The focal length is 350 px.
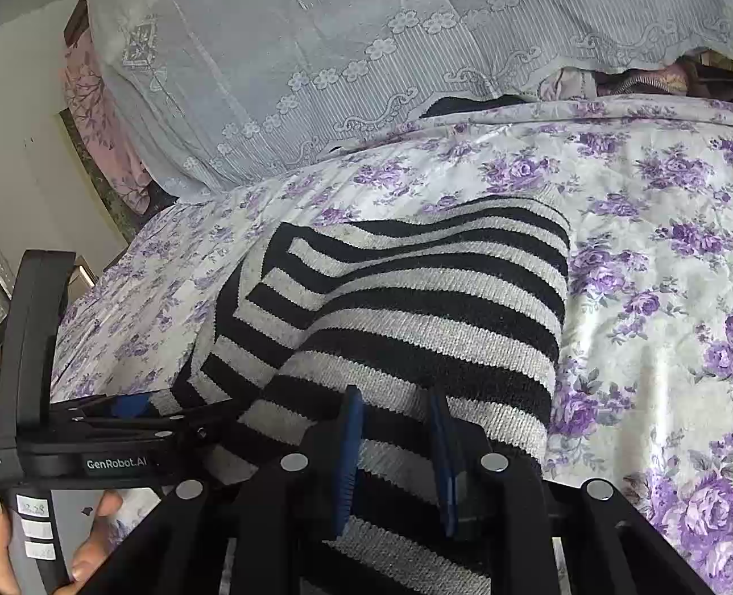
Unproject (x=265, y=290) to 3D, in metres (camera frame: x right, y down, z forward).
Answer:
(-0.062, -0.005, 0.208)

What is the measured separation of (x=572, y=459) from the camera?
0.351ft

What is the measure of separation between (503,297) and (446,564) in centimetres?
10.7

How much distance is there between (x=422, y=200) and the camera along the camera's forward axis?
0.345 meters

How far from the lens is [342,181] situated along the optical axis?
419 millimetres

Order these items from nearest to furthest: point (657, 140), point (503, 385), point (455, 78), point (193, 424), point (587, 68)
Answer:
1. point (503, 385)
2. point (193, 424)
3. point (657, 140)
4. point (587, 68)
5. point (455, 78)

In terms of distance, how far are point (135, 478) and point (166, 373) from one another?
180 mm

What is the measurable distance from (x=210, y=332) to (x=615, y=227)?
0.910 feet

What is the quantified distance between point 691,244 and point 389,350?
0.210 m

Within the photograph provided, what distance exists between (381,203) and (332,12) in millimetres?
417

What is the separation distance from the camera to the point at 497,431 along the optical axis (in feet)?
0.338

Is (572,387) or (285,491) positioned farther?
(572,387)

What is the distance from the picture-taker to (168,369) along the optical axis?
0.855ft

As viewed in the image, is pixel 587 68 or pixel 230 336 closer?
pixel 230 336

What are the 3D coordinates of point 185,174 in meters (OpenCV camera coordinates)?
(-0.521, -0.350, 0.863)

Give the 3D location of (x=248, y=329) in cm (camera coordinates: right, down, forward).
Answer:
(-6.8, 1.8, 19.3)

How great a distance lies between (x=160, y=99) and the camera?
0.678 m

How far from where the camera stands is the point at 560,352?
147 millimetres

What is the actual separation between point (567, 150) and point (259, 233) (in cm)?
37.9

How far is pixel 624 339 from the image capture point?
0.134 metres

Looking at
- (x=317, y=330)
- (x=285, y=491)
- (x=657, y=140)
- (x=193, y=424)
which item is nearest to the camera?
(x=285, y=491)

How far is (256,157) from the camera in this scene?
0.730 meters

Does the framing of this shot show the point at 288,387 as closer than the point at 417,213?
Yes
